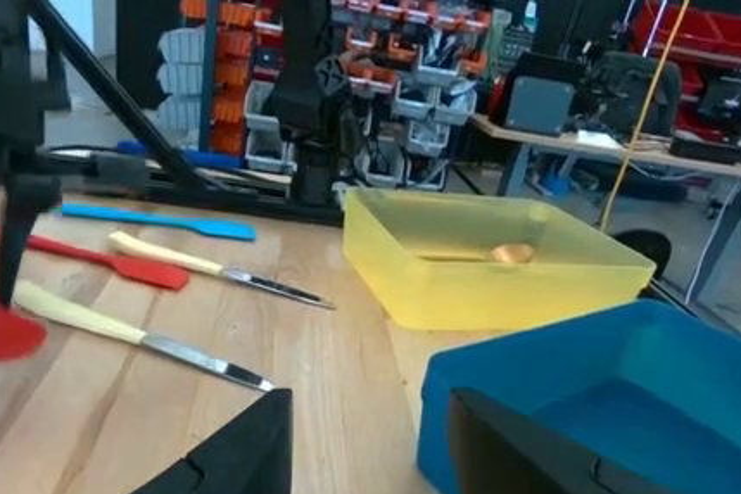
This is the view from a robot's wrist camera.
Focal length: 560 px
Question: Where, right or left, would the cream-handled metal knife at (52, 308) be in a left-right mirrored copy of the picture?
a: right
b: left
Answer: a: right

Question: Where should a robot be, right or left of the red utensil at (163, 275), to pull it away from the side edge of the picture it's nearest?
a: left
b: right
Answer: b: right

